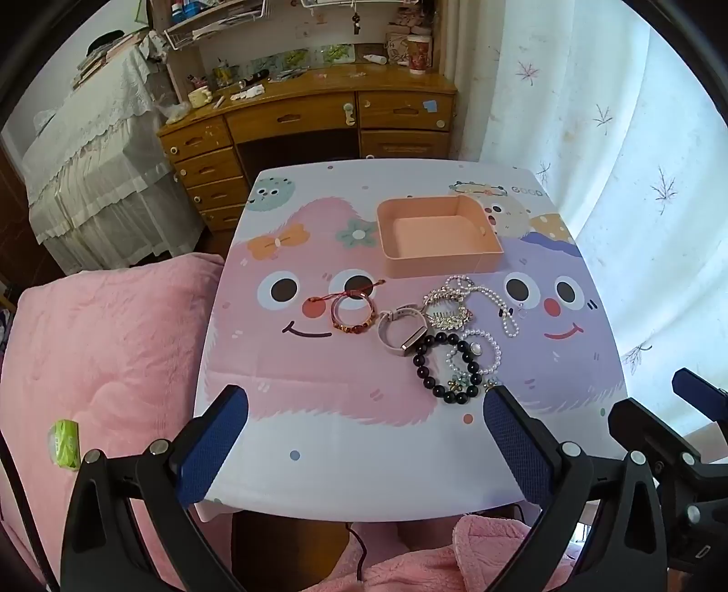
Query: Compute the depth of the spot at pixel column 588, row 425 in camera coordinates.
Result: 27.8 cm.
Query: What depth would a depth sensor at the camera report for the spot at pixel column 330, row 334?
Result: 37.2 cm.
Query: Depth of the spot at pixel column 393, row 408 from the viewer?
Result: 32.1 cm.
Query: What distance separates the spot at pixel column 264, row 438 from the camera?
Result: 30.9 cm.
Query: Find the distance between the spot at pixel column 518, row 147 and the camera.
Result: 54.8 cm.
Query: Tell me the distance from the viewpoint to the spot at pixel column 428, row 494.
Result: 26.8 cm.
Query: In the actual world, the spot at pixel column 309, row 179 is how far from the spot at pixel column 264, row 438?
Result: 49.6 cm.
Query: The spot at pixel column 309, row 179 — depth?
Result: 54.4 cm.
